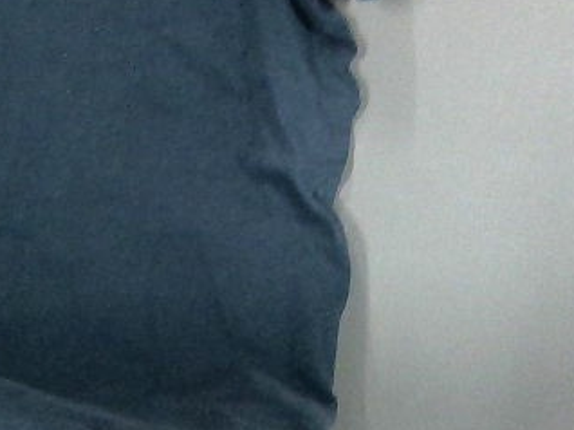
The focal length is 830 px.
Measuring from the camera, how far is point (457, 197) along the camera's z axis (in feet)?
1.27

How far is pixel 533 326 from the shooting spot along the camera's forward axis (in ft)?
1.27

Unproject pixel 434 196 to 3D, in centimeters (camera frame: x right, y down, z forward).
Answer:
(6.6, -0.9, 38.7)

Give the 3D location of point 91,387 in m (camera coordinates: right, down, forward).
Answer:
(-0.088, 0.078, 0.370)

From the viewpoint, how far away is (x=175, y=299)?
378 millimetres

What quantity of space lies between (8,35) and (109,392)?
0.566 feet

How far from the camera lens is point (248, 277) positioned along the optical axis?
1.250 ft

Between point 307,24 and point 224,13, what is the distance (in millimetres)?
39

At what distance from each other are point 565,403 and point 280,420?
0.431ft

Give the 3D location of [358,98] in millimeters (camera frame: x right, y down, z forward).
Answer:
(32, -53, 386)

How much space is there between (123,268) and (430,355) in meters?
0.14

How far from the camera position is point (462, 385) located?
1.270 ft

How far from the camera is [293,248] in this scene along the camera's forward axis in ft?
1.25

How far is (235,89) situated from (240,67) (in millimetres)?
10

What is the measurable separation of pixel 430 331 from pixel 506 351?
34mm

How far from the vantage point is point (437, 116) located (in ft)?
1.27

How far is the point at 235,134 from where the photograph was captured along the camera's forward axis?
1.259ft

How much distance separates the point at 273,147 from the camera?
0.39m
